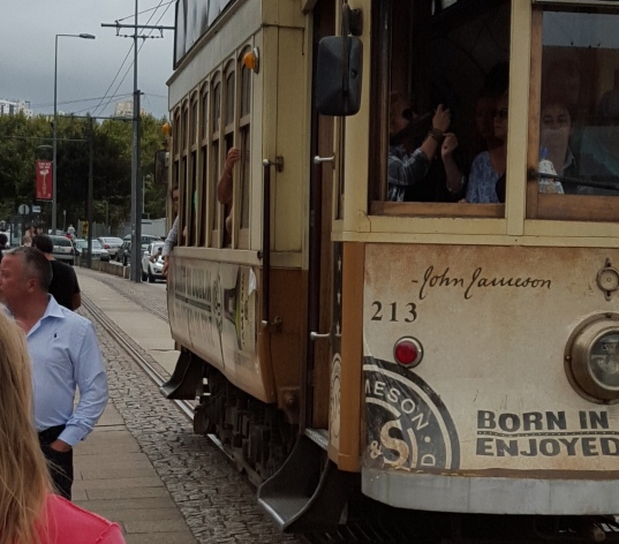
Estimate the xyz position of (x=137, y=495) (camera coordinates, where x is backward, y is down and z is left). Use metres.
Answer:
(-11.10, 1.53, 1.17)

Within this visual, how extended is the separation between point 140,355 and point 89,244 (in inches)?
2048

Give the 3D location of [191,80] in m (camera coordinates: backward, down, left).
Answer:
(-12.04, -1.46, 0.90)

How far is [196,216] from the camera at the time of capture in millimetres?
11522

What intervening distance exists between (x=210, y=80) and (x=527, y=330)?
15.3 ft

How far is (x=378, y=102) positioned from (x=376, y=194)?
15.9 inches

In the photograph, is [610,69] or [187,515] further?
[187,515]

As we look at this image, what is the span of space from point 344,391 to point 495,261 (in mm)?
825

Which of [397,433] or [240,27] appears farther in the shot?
[240,27]

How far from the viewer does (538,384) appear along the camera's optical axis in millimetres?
6461

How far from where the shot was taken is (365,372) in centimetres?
650

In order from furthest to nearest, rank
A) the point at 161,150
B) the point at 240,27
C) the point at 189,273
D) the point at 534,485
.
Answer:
the point at 161,150
the point at 189,273
the point at 240,27
the point at 534,485

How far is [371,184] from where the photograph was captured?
6.74m

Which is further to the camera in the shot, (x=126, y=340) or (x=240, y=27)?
(x=126, y=340)

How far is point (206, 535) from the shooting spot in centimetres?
948

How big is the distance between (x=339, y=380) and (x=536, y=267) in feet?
3.11

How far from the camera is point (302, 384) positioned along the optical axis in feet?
25.7

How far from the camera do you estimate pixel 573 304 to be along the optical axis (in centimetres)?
651

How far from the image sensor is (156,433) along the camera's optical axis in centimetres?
1457

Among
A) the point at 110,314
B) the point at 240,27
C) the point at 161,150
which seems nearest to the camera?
the point at 240,27

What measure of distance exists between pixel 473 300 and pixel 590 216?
0.61m

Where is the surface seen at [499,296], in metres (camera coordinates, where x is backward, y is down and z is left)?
(-6.50, 0.10, -0.78)

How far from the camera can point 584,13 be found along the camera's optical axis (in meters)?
6.53
